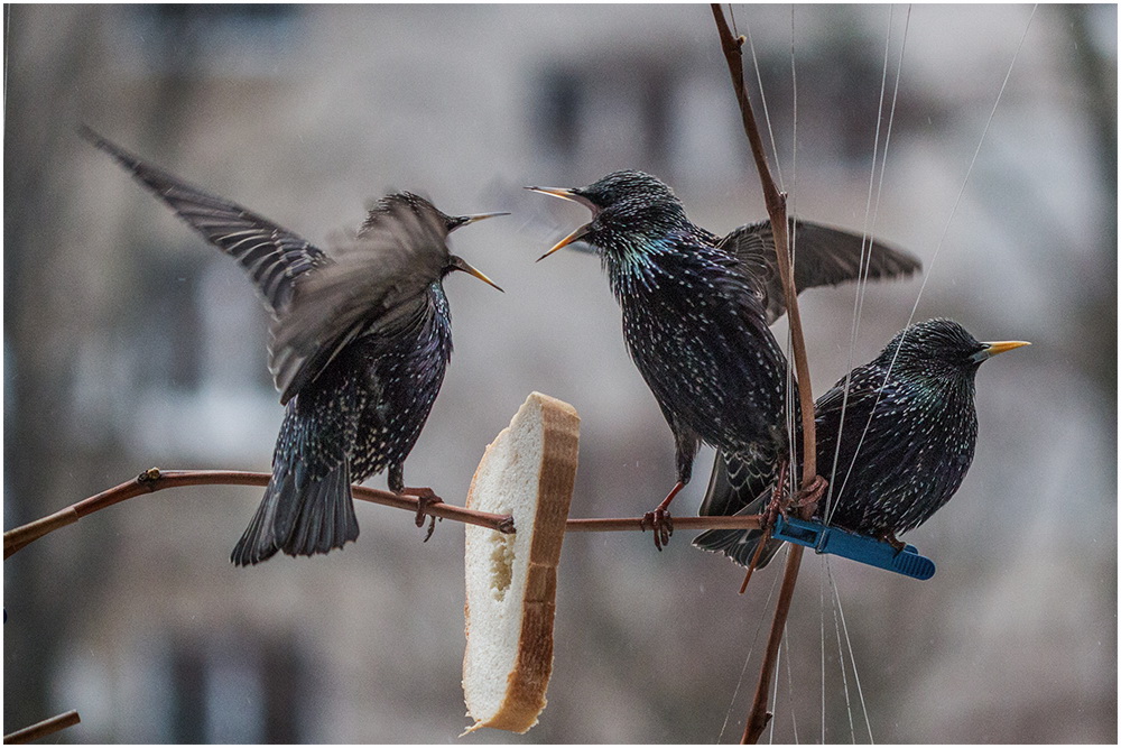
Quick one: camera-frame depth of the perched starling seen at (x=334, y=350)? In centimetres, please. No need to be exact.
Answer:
about 58 cm
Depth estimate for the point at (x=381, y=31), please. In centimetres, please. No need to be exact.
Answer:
about 74 cm
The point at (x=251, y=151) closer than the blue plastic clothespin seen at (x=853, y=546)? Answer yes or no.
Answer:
no
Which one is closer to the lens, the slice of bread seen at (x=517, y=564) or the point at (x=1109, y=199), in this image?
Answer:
the slice of bread seen at (x=517, y=564)
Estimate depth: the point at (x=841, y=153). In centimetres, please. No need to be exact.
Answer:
about 73 cm
